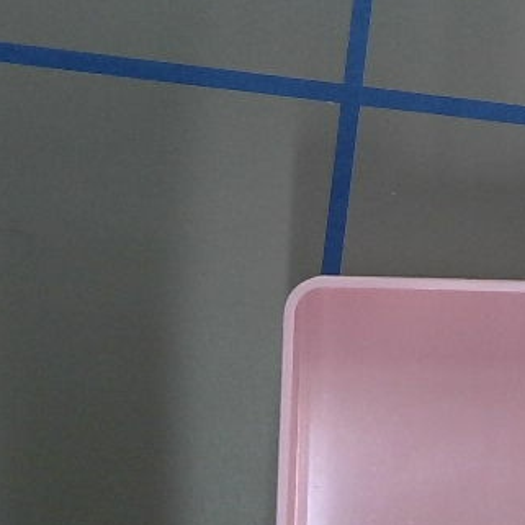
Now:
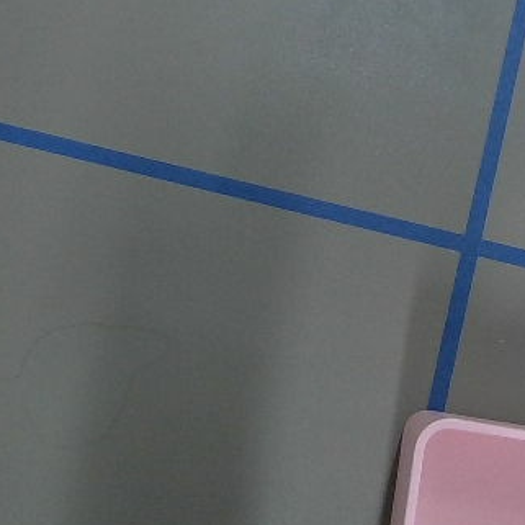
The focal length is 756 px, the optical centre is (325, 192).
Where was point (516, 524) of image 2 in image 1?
[424, 376]
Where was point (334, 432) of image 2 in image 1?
[226, 309]
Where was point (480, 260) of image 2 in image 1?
[362, 110]
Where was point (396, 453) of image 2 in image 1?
hidden
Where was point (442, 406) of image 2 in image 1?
[336, 268]
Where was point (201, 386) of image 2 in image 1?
[77, 280]
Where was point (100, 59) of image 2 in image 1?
out of view
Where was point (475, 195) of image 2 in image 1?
[350, 39]
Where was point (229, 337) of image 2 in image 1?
[99, 225]
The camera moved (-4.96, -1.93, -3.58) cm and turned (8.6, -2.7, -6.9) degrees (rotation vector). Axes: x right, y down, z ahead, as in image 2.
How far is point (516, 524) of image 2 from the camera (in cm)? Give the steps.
In image 1: (424, 376)
Lens distortion: small
With the camera's turn undone = (424, 376) rotated by (-8.6, 2.7, 6.9) degrees = (435, 517)
Parallax in x = 435 - 516 = -81 px
Pixels from centre = 435 - 325 = 110 px
Depth = (focal length · move right - pixels from centre · move ahead) / parallax = (756 · (-4.96) - 110 · (-3.58)) / (-81) = (-3749.76 - (-393.8)) / (-81) = -3355.96 / (-81) = 41.4 cm
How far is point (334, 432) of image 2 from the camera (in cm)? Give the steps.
In image 1: (226, 309)
Lens distortion: small
With the camera's turn undone = (226, 309) rotated by (-8.6, 2.7, 6.9) degrees = (239, 416)
Parallax in x = 239 - 334 = -95 px
Pixels from centre = 239 - 325 = -86 px
Depth = (focal length · move right - pixels from centre · move ahead) / parallax = (756 · (-4.96) - (-86) · (-3.58)) / (-95) = (-3749.76 - 307.88) / (-95) = -4057.64 / (-95) = 42.7 cm
